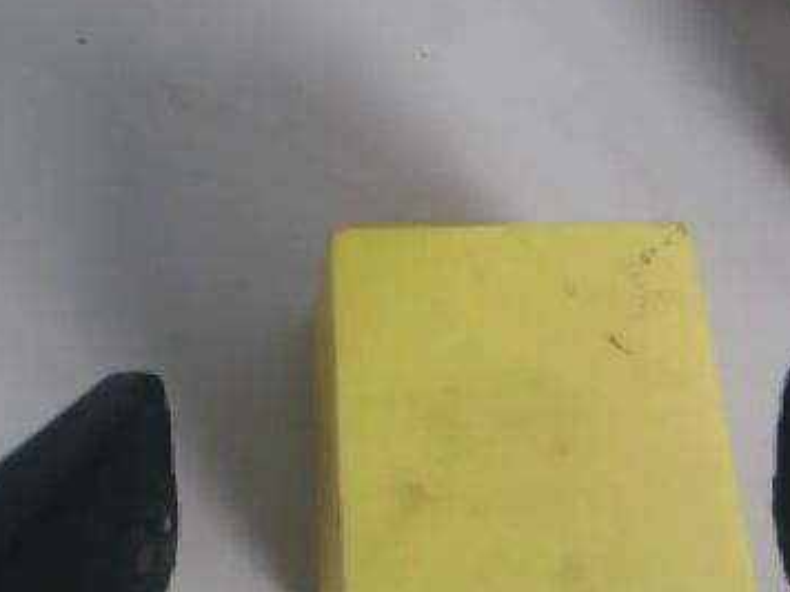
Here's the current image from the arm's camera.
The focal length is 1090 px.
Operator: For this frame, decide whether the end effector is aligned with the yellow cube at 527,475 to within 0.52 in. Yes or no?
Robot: No
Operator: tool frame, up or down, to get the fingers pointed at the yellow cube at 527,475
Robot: Down
